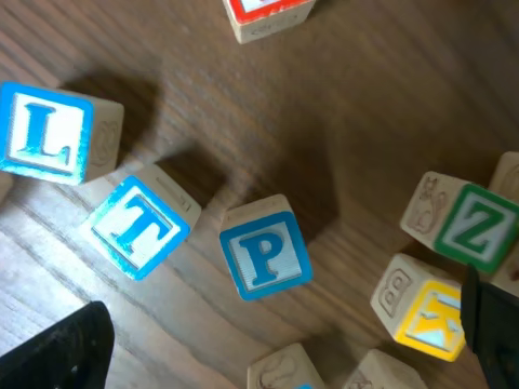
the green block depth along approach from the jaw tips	1.8 inches
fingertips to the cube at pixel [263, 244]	1.6 inches
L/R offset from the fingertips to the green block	right by 3.1 inches
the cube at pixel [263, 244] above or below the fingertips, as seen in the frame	above
